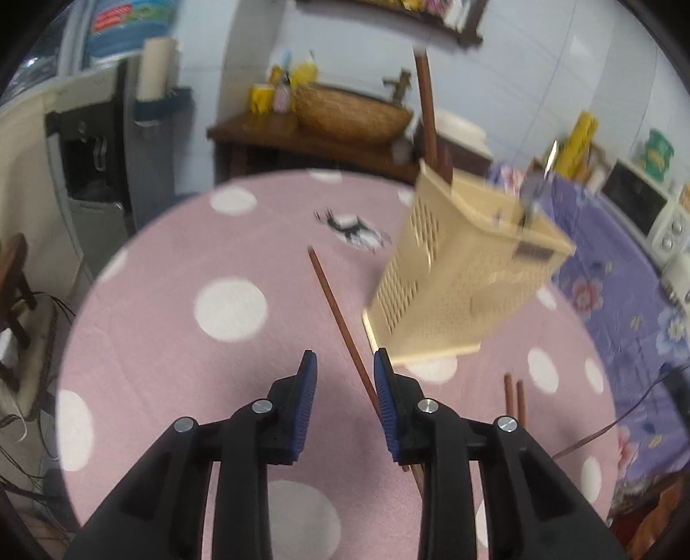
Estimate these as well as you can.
point (429, 322) z-depth: 19 cm.
distance from camera to point (550, 275): 18 cm.
camera depth of point (390, 228): 39 cm.
point (297, 361) z distance from camera: 21 cm.
est. distance point (439, 98) to point (403, 84): 20 cm.
